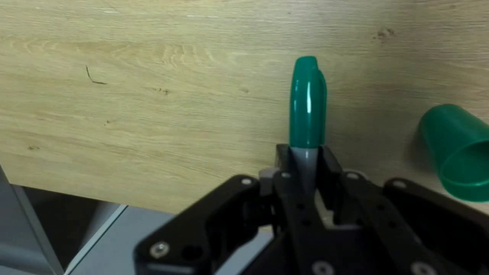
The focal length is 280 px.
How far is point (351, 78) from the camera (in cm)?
35.7
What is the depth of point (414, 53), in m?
0.328
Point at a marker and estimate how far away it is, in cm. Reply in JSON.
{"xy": [307, 104], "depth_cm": 15.2}
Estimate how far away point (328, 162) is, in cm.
14.6
